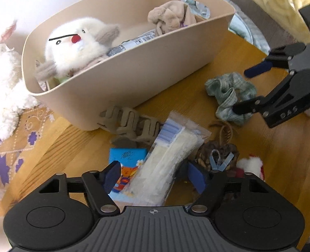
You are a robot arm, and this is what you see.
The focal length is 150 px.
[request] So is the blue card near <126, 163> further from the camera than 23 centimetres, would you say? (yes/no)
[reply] No
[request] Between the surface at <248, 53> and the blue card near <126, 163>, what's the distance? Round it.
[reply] ~35 centimetres
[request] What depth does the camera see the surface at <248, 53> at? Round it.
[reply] ~29 centimetres
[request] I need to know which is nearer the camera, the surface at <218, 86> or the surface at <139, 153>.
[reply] The surface at <139, 153>
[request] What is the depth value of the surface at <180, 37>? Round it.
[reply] ~14 centimetres
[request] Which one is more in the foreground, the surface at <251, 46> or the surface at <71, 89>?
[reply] The surface at <71, 89>
